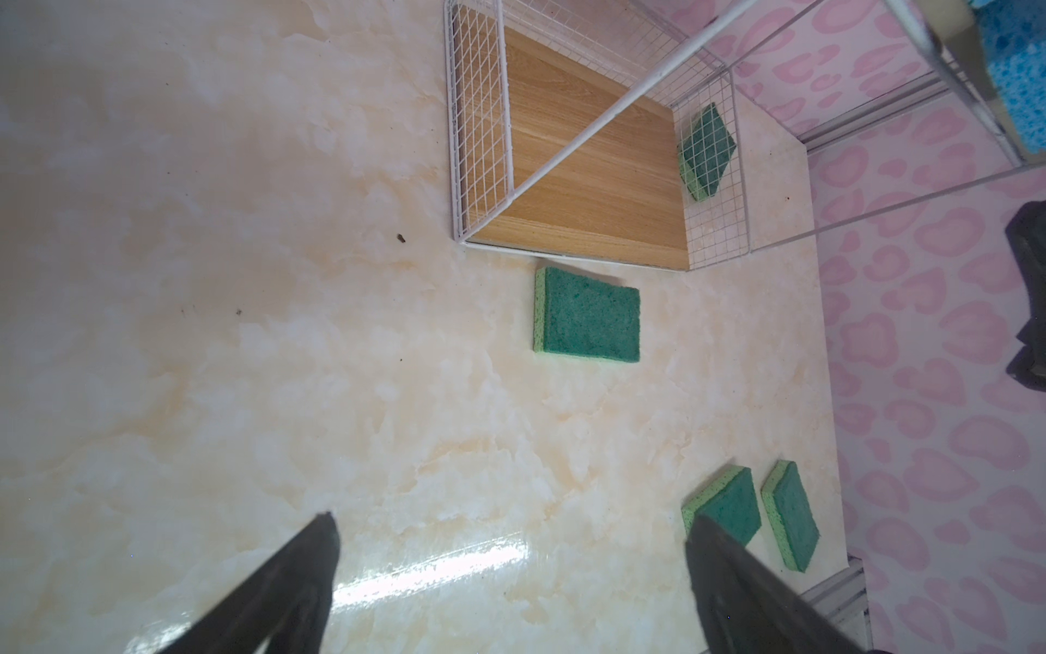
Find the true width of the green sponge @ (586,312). roughly 68 mm
